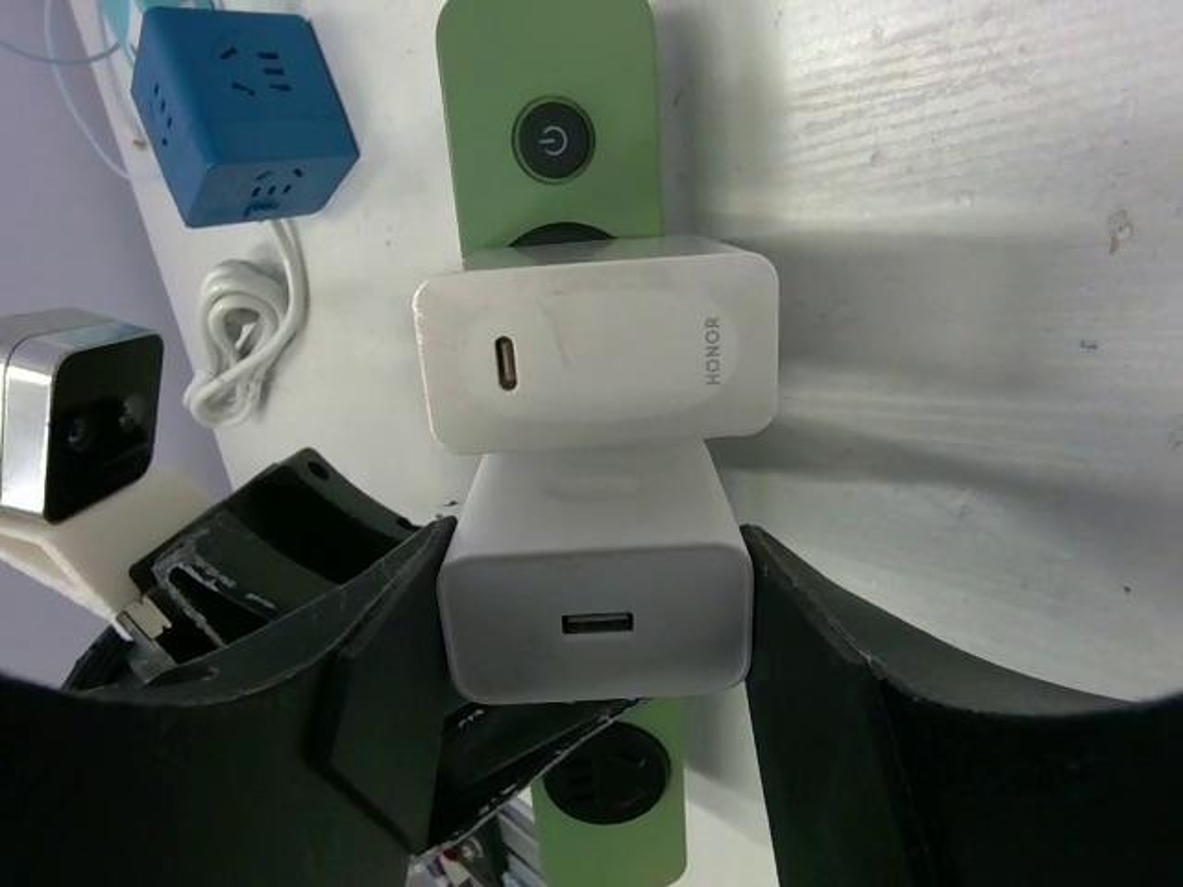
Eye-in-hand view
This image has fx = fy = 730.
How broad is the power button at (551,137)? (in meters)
It measures about 0.016m.
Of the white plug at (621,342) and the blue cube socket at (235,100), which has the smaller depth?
The white plug, by the look of it.
